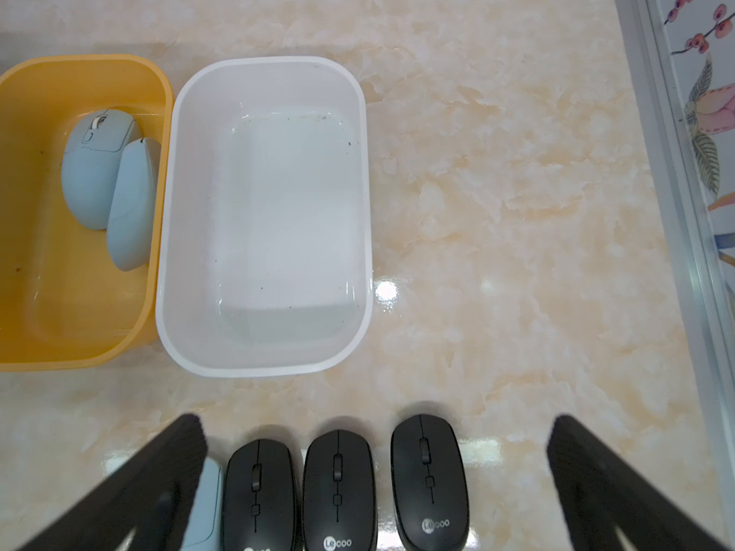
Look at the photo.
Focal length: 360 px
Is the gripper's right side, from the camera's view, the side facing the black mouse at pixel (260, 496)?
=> no
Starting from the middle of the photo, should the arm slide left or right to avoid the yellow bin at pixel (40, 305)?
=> right
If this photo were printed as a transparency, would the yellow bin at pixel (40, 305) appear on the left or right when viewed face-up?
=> left
